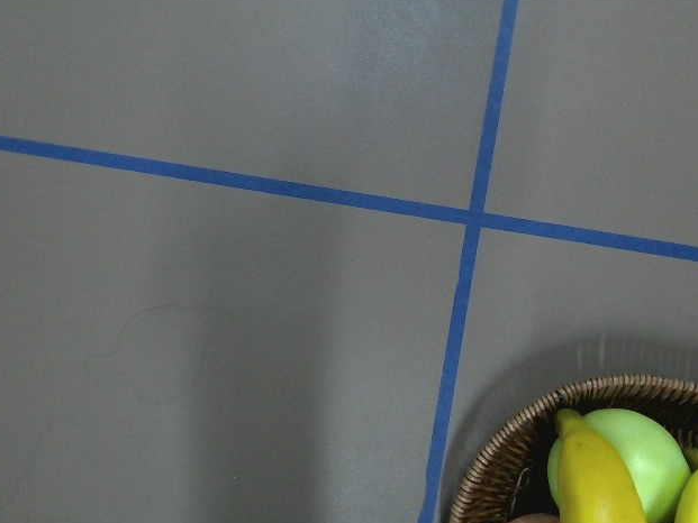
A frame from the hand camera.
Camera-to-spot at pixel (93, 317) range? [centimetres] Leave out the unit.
36.1
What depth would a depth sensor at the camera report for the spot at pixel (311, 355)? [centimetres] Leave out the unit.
35.5
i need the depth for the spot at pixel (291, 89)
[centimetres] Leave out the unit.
35.7
